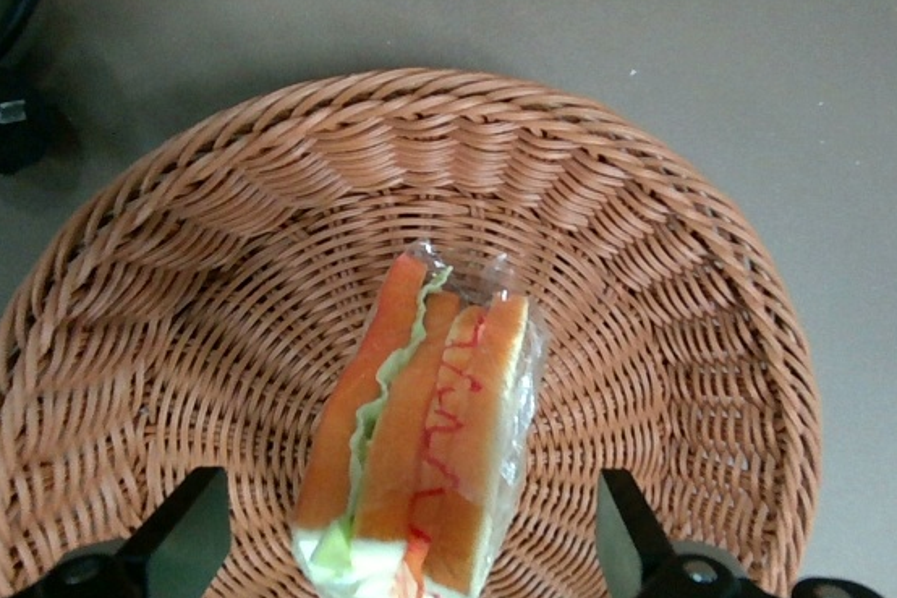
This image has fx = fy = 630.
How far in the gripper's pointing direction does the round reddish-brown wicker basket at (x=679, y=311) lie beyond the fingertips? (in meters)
0.089 meters
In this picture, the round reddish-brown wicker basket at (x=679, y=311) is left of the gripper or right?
right
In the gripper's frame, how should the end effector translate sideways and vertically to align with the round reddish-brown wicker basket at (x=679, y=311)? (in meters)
0.097 meters to the right, 0.025 meters up
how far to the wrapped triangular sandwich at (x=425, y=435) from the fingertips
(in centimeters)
1.4 centimeters
